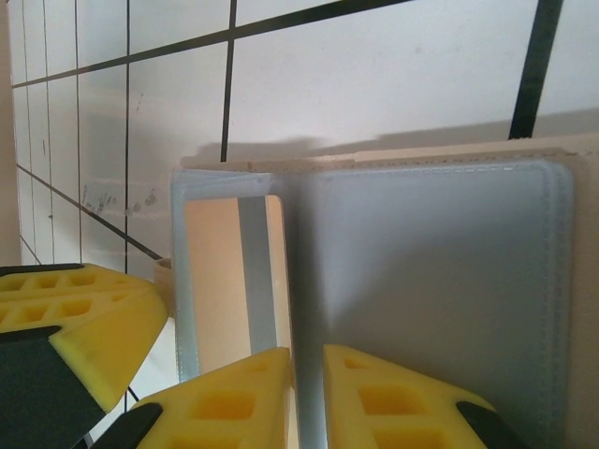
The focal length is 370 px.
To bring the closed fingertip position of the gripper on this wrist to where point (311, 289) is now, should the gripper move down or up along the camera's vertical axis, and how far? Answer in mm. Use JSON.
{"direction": "up", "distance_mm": 18}

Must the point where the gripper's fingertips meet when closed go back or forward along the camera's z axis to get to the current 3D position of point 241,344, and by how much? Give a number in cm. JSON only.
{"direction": "forward", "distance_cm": 2.1}

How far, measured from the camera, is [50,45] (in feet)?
1.038

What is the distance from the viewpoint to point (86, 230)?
280 mm

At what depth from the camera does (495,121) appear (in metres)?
0.072

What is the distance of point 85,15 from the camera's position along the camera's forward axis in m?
0.243

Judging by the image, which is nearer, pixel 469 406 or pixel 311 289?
pixel 469 406

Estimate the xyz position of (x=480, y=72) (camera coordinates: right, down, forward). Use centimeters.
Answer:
(3.6, -3.1, 7.3)

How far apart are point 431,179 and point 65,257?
14.12 inches

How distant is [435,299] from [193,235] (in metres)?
0.084

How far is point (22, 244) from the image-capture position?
0.516 meters

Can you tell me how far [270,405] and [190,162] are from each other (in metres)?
0.119

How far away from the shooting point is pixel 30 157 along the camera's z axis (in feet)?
1.387

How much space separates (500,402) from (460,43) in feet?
0.233

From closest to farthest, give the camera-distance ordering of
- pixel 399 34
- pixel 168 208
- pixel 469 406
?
1. pixel 469 406
2. pixel 399 34
3. pixel 168 208

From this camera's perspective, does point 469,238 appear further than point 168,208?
No

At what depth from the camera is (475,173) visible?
6.8 centimetres

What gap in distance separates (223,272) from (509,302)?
81 millimetres

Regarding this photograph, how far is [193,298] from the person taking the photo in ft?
0.445

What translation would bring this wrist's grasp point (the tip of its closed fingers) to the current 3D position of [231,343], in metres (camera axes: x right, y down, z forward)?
(-0.024, 0.002, 0.025)

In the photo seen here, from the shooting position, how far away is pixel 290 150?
0.113 meters

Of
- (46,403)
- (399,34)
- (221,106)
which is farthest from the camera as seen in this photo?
(221,106)

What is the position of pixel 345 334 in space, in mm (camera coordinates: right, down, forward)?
(12, 26, 92)

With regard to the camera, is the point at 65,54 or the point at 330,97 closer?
the point at 330,97

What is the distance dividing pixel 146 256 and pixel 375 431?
17.3 centimetres

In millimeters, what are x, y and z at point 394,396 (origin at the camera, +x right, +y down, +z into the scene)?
(18, 32, 71)

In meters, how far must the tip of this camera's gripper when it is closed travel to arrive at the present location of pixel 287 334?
0.010
